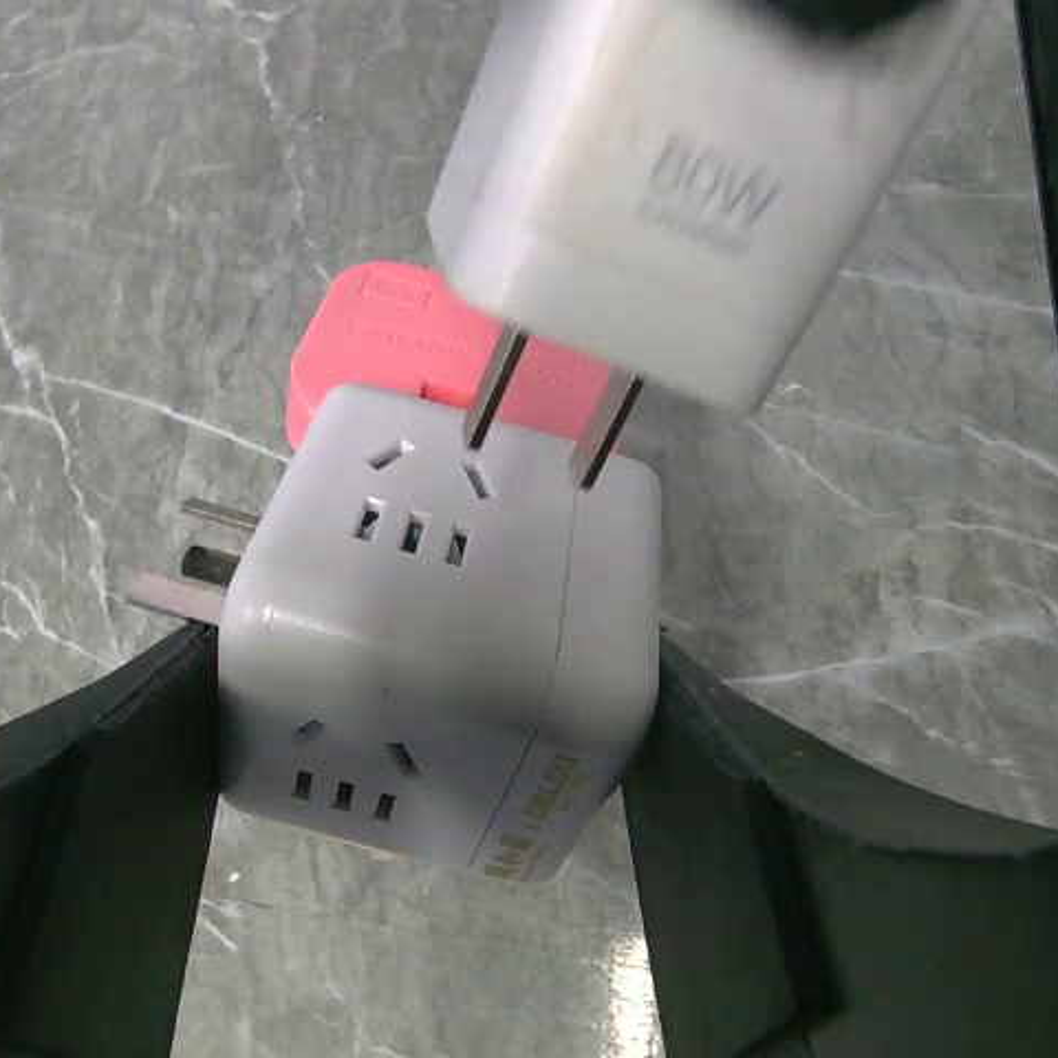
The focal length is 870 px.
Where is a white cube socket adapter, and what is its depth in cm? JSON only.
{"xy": [439, 622], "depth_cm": 10.8}
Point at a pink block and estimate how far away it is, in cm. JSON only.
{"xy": [391, 329], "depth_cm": 17.4}
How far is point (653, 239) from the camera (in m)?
0.067
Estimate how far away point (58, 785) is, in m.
0.082
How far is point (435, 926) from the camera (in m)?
0.262
